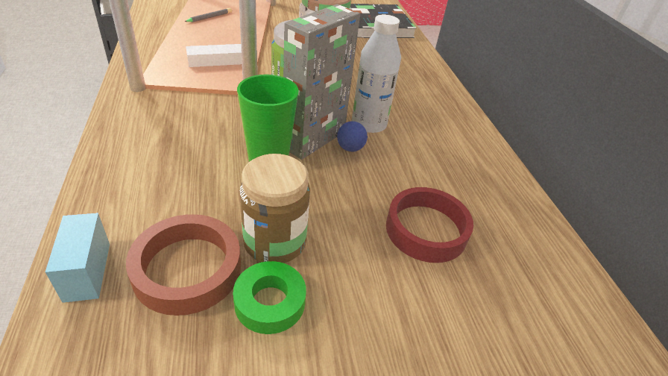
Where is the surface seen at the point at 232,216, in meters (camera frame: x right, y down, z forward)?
(-0.111, 0.031, 0.483)

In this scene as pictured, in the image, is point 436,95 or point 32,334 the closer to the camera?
point 32,334

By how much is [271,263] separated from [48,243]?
22.2 centimetres

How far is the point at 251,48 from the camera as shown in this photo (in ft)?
1.99

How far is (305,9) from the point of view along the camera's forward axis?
0.65 m

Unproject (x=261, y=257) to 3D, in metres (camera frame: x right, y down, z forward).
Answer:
(-0.071, 0.068, 0.430)

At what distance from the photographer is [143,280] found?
1.265ft

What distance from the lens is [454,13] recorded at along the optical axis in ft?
3.66

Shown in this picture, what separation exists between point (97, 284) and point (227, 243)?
118 millimetres

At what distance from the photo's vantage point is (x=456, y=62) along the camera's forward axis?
1117mm

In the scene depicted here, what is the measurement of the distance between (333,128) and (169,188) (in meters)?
0.22

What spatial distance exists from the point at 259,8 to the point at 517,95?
0.55m

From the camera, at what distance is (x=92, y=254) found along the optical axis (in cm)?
38.6

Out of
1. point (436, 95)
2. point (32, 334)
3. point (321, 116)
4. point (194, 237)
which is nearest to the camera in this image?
point (32, 334)

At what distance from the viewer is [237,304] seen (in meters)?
0.38

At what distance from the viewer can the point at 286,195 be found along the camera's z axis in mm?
379

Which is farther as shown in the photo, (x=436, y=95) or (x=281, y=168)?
(x=436, y=95)
